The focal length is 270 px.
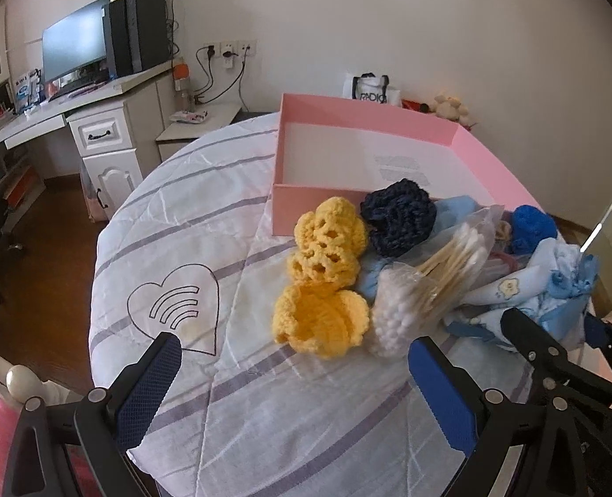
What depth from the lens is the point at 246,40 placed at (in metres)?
1.19

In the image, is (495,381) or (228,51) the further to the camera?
(228,51)

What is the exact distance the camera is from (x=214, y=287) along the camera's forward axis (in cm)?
17.7

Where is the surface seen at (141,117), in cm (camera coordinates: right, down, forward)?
(-71.0, -58.1, 94.6)

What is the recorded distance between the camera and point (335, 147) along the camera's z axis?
1.074 feet

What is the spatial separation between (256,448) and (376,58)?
1.74 metres

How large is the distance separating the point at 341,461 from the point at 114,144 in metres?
1.36

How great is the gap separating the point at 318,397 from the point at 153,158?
1.33 metres

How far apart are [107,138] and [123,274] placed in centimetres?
119.2

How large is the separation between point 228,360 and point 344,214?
10.8cm

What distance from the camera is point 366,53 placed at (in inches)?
50.05

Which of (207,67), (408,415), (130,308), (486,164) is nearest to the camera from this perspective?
(408,415)

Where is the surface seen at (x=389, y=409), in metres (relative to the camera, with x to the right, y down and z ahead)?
(0.047, 0.088, 0.129)

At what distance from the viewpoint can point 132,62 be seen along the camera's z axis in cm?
90.5

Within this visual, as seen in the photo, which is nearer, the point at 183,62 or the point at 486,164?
the point at 486,164

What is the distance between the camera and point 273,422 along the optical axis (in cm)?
12.2

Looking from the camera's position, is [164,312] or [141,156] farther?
[141,156]

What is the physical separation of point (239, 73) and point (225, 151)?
1.41 metres

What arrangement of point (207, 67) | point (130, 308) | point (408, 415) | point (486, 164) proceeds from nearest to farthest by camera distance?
point (408, 415) → point (130, 308) → point (486, 164) → point (207, 67)

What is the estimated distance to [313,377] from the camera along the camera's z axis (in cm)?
14.1

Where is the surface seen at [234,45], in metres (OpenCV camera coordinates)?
(-0.387, -1.151, 1.203)

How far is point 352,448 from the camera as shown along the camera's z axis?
0.11m

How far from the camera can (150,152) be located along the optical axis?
1.08 meters
